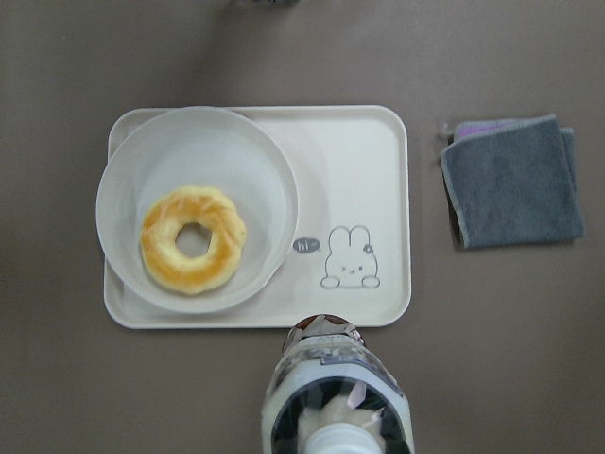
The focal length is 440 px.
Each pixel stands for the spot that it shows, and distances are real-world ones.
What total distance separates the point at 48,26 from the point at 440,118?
0.436 metres

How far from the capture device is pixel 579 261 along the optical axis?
44.6 centimetres

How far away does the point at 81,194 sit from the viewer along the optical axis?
0.461m

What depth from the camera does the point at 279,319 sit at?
44.3 centimetres

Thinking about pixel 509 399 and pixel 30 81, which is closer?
pixel 509 399

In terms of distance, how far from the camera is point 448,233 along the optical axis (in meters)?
0.451

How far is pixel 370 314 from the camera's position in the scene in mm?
443

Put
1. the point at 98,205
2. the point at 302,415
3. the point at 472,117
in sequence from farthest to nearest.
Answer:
the point at 472,117 > the point at 98,205 > the point at 302,415

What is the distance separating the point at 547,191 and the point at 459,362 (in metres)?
0.195

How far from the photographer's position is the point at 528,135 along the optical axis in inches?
17.65

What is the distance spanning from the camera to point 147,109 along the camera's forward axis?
466mm

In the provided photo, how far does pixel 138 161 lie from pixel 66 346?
0.204 meters

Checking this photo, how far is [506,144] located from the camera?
449 mm

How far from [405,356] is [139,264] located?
0.285m

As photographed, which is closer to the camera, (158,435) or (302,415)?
(302,415)

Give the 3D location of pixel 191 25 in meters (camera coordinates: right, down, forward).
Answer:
(-0.122, -0.217, 0.474)

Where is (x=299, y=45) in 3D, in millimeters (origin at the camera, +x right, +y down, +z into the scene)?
(-5, -193, 470)

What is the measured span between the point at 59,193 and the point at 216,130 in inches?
7.06

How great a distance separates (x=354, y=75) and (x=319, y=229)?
6.65 inches

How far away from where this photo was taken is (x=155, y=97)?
468mm

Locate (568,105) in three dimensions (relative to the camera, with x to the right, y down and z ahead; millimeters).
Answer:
(279, -127, 460)

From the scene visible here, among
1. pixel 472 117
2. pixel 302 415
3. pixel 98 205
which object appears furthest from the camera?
pixel 472 117
